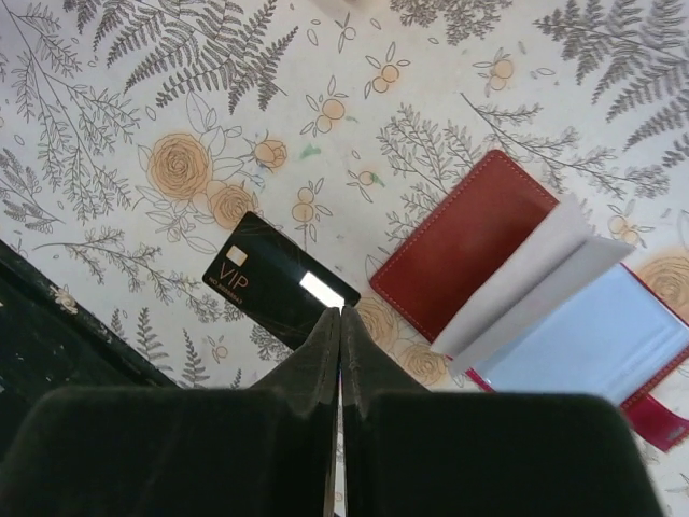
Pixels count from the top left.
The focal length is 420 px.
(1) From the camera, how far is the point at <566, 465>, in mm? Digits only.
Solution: 30
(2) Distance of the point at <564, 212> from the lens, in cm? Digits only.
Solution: 18.8
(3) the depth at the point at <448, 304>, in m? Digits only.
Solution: 0.241
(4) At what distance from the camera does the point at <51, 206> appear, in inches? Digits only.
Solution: 10.5
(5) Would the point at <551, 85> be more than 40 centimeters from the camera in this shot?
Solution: no
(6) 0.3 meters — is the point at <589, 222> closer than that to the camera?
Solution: yes
